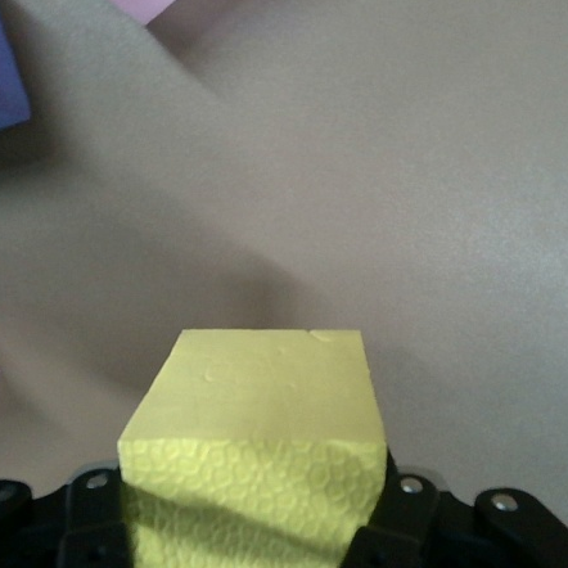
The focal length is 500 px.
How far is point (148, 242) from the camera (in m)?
0.208
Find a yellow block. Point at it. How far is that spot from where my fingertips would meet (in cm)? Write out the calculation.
Where the fingertips would meet: at (267, 453), depth ≈ 16.4 cm
Yellow block: at (252, 445), depth ≈ 11.0 cm
Ahead = object depth − fingertip depth = 11.0 − 16.4 = -5.4 cm
Right of the fingertips ≈ 0.0 cm
Down from the fingertips ≈ -2.2 cm
Straight-line distance = √(ahead² + right² + down²) = √((-5.4)² + 0.0² + (-2.2)²) = 5.8 cm
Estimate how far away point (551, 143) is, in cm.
19.4
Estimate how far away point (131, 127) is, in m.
0.199
